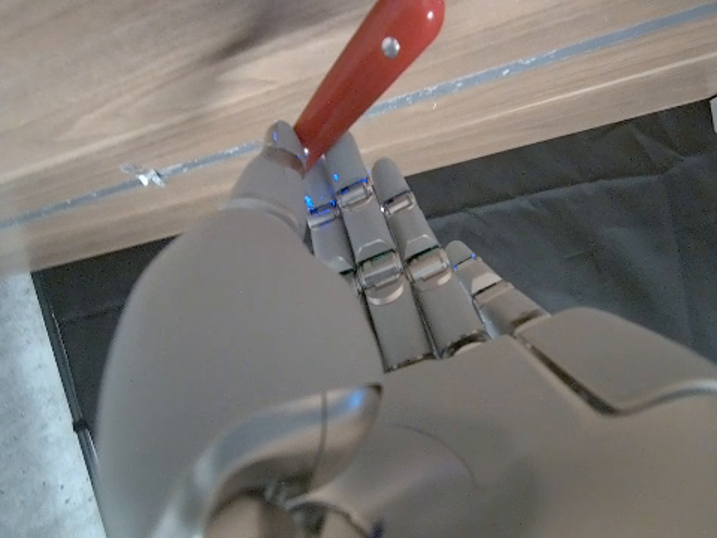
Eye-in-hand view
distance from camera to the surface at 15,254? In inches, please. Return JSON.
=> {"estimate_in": 21.0}
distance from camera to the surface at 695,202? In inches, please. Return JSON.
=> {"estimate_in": 18.5}
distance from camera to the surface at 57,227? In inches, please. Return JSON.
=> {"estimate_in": 17.0}
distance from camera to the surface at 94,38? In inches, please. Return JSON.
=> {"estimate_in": 6.4}
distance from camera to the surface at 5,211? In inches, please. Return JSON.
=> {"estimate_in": 13.5}
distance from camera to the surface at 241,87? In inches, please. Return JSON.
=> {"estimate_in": 8.7}
